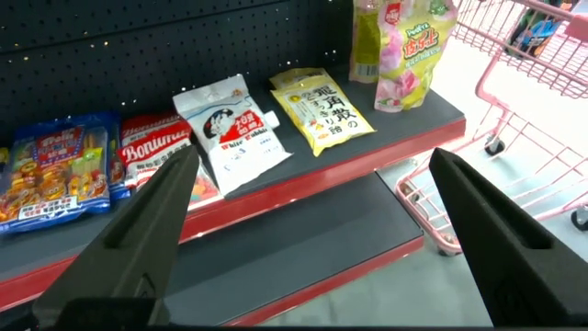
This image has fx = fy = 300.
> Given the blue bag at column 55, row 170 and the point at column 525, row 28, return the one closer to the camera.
the blue bag at column 55, row 170
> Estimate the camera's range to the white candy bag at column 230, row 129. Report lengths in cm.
roughly 52.7 cm
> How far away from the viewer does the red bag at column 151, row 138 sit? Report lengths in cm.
roughly 50.3 cm
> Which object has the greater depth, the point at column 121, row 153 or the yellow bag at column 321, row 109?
the yellow bag at column 321, row 109
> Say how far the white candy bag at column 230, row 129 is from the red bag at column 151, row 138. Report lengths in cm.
roughly 13.1 cm
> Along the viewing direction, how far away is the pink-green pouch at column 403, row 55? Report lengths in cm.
roughly 54.7 cm
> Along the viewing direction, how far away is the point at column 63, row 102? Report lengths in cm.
roughly 54.9 cm
